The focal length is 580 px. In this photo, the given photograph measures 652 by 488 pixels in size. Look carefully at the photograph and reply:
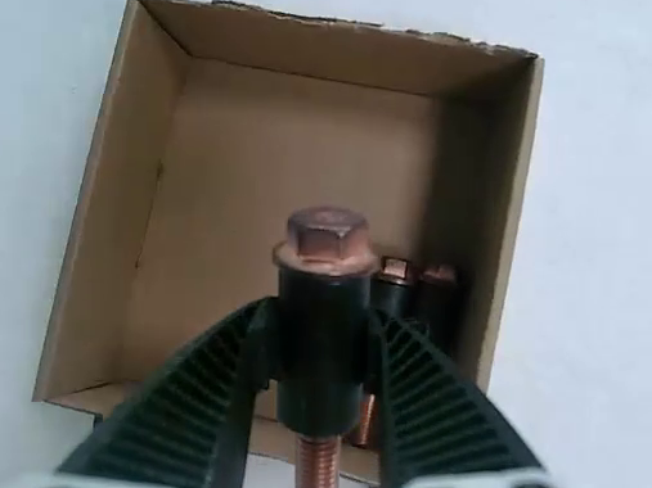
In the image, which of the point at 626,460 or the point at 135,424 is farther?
the point at 626,460

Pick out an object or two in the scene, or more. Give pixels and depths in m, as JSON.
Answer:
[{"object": "cardboard box", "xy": [112, 224], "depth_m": 0.233}]

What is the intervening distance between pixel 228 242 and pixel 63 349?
0.254ft

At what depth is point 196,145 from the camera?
26.1 centimetres

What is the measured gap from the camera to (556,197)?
0.244 m

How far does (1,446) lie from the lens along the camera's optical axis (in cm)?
25.4

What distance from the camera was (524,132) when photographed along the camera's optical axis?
0.191 m

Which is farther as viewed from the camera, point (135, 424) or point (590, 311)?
point (590, 311)

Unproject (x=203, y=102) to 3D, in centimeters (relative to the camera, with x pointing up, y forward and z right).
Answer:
(6.4, 26.3, -5.5)

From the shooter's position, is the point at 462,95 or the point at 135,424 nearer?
the point at 135,424

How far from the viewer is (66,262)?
0.213 m

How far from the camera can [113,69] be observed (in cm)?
21.9

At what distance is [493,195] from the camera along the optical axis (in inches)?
8.52

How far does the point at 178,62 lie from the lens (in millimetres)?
257

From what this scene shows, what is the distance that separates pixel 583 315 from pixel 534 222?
4.3cm

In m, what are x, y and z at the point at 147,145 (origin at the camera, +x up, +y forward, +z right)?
(0.041, 0.246, -0.075)

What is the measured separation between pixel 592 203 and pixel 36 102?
9.94 inches

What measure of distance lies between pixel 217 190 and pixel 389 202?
0.249ft
